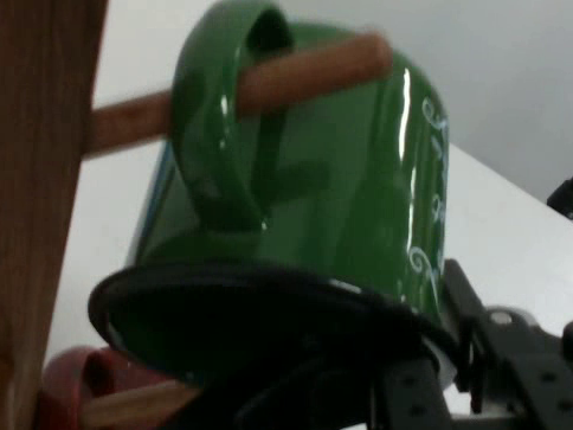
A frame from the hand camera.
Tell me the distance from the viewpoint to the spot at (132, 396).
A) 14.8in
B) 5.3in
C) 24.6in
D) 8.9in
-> D
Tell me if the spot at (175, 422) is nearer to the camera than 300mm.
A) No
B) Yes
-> B
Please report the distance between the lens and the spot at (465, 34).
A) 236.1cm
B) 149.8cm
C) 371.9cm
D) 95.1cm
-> D
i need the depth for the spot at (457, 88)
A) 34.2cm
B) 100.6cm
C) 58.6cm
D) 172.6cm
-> B
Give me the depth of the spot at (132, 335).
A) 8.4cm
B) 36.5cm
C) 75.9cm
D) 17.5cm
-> D
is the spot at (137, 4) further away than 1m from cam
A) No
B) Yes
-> A
